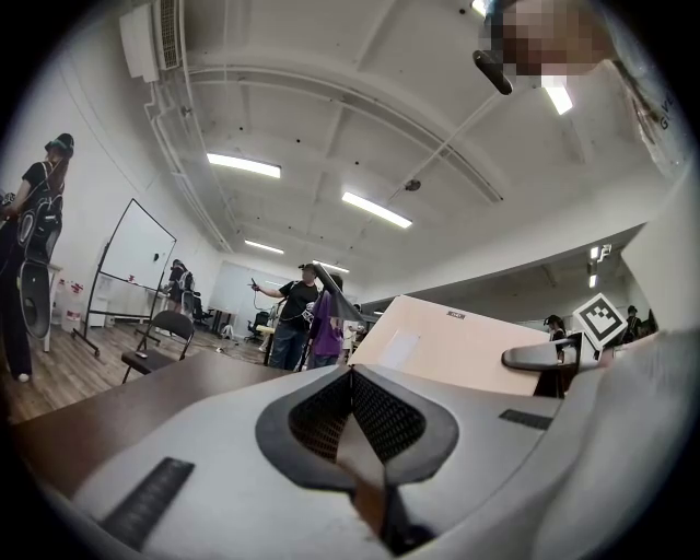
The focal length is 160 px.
How much distance separates the camera from the folder at x=453, y=351? Approx. 0.24 m
Hey, which is nearer the camera, point x=311, y=200 or point x=252, y=263? Point x=311, y=200
Work out how far point x=233, y=294 is from the camera's viewpoint. Approx. 4.69 m
Estimate depth: point x=340, y=303. Approx. 0.64 m
As seen in the photo, which lies farther from the camera: point x=269, y=222 or point x=268, y=205? Point x=269, y=222
Distance of point x=206, y=195 from the lens? Approx. 2.97 m
Find the real distance, not the image one, between point x=311, y=200 and the folder at x=453, y=351. Approx. 4.06 m
